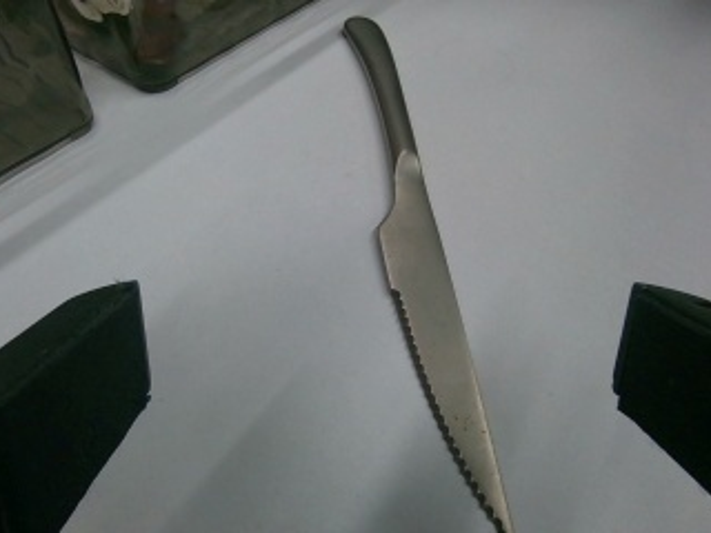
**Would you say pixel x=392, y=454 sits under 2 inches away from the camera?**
no

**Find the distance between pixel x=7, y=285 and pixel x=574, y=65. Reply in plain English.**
The distance of pixel x=7, y=285 from pixel x=574, y=65 is about 10.7 inches.

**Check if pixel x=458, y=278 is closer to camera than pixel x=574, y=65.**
yes

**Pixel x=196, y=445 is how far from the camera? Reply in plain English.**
Pixel x=196, y=445 has a depth from the camera of 4.9 inches.

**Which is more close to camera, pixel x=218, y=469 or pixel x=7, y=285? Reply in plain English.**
Checking pixel x=218, y=469 against pixel x=7, y=285, the one with less depth is pixel x=218, y=469.

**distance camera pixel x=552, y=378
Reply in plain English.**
Measured from the camera, pixel x=552, y=378 is 5.8 inches away.

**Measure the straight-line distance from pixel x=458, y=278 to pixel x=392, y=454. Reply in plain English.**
The vector from pixel x=458, y=278 to pixel x=392, y=454 has a length of 2.5 inches.

